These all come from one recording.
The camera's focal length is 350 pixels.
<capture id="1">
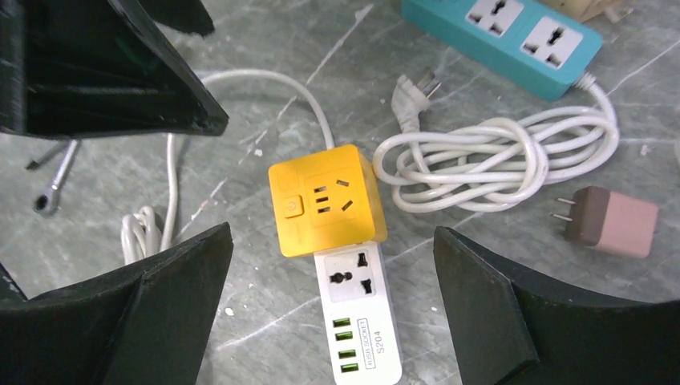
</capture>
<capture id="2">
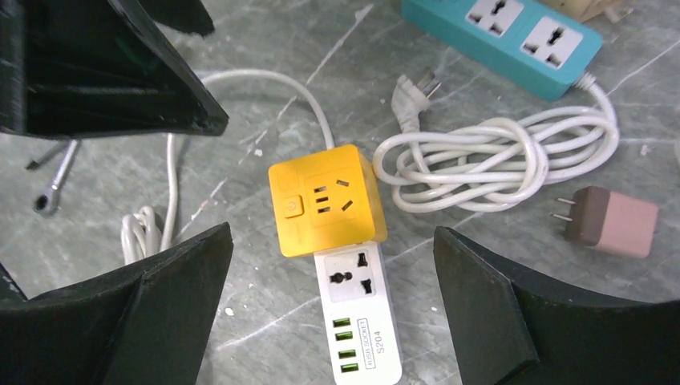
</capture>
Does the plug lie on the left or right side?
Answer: right
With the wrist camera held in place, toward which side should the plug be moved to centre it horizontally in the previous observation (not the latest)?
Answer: left
